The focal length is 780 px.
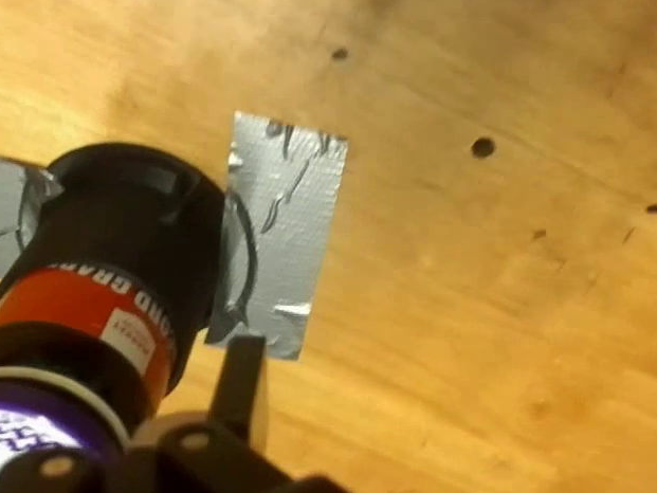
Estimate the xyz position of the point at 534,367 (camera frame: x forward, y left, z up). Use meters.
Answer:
(0.388, -0.103, -0.061)

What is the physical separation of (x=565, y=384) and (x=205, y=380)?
18.5cm

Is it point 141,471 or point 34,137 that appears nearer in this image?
point 141,471

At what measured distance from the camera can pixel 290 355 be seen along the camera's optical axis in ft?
1.29

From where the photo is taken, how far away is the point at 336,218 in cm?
34.7

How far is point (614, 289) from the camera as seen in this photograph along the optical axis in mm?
357

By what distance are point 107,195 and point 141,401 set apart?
0.10 m

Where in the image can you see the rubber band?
(19, 372)

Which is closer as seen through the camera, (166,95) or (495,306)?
(166,95)

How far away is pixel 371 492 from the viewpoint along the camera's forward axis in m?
0.45

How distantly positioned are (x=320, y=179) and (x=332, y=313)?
7.5 cm

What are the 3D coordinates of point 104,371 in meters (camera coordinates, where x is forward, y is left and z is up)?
(0.258, 0.075, -0.042)

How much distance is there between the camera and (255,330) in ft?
1.26

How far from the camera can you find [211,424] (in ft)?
0.39

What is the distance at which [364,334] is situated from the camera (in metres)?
0.38

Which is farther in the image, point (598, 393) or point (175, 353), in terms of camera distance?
point (598, 393)

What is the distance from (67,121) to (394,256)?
15.5 centimetres

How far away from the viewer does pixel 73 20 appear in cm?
30.6
